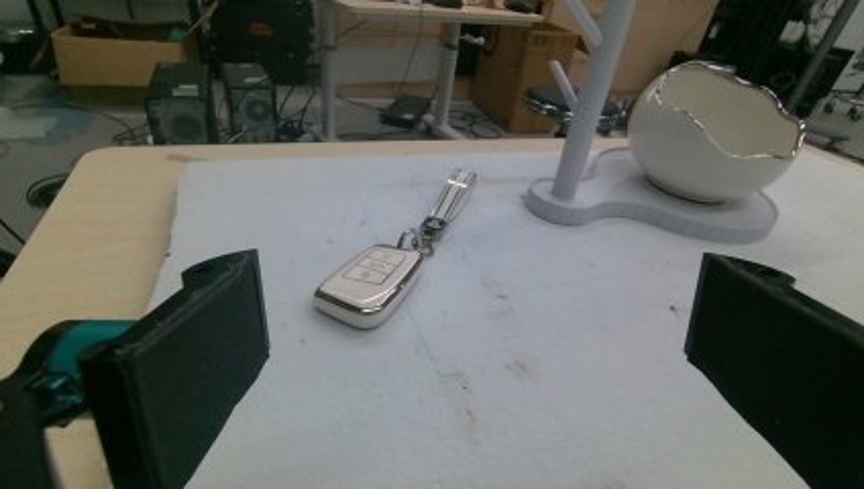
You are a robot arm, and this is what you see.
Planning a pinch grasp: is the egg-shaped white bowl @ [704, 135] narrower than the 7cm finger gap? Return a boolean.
False
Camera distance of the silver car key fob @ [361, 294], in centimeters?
24.3
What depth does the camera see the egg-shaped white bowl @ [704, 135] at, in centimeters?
34.5
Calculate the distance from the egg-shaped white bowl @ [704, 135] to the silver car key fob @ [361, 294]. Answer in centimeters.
29.4
